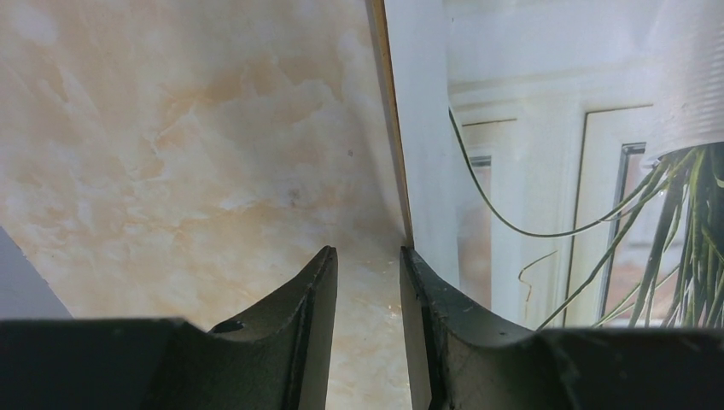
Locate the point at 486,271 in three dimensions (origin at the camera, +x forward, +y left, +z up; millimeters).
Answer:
(148, -47, -26)

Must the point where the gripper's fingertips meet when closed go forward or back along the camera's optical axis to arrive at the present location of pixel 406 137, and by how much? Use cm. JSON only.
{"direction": "back", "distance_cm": 2.2}

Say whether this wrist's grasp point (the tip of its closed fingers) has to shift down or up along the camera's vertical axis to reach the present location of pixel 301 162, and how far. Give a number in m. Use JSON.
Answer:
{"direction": "up", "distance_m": 0.035}

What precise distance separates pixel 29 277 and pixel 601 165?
0.280m

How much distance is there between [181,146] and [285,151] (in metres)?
0.044

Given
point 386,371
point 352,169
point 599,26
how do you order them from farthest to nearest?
point 386,371, point 352,169, point 599,26

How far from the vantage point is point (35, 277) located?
0.653 feet

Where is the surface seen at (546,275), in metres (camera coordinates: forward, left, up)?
(0.145, -0.071, -0.028)

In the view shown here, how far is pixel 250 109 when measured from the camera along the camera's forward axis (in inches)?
5.28

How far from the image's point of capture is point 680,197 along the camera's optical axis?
0.400ft

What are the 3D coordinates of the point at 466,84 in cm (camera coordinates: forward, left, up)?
(11.7, -3.1, 3.8)

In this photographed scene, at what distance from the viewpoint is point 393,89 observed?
122mm

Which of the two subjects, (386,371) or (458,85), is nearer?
(458,85)

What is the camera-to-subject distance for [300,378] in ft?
0.228

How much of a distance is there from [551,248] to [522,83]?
64 millimetres

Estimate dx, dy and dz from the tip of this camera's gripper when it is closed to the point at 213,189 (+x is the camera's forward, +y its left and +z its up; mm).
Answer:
(4, 64, 26)

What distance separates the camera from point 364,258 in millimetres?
156

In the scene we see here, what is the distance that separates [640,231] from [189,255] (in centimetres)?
18.7

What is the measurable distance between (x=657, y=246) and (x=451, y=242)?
73 mm

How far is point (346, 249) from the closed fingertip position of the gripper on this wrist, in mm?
11

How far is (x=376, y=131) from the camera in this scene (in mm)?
130

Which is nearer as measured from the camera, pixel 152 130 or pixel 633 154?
pixel 633 154

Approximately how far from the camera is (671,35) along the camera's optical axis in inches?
4.00

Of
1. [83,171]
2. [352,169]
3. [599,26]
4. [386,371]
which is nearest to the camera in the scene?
[599,26]

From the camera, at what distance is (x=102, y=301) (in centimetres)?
19.9

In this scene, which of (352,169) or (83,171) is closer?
(352,169)

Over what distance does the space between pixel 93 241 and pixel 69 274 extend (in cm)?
3.3
